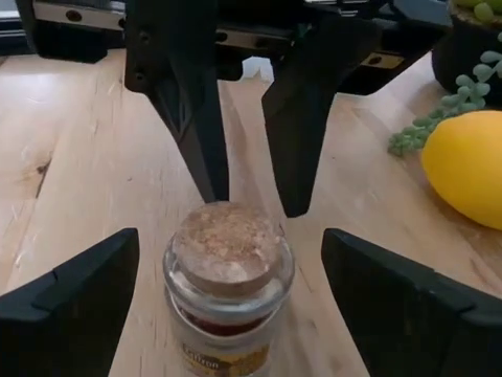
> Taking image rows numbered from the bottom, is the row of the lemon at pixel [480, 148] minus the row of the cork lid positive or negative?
Positive
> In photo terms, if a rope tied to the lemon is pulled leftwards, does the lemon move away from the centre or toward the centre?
Toward the centre
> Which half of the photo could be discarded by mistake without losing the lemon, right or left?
Left
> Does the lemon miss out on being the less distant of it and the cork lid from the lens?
Yes
